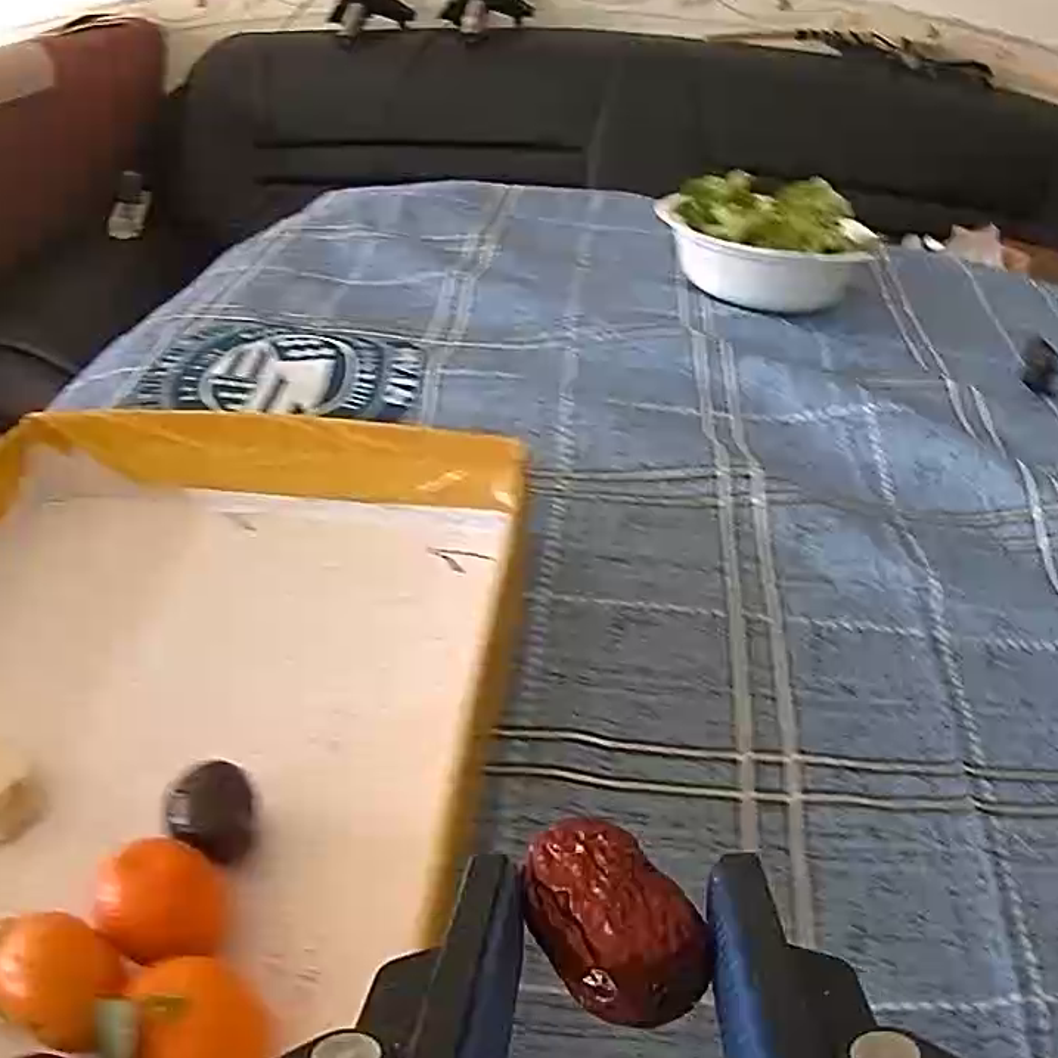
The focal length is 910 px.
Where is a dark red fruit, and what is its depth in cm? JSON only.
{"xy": [623, 939], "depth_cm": 10.9}
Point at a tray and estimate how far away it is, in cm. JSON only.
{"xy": [132, 592], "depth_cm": 30.9}
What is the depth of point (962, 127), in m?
1.36
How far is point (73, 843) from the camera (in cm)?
22.7
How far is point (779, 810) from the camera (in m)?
0.27
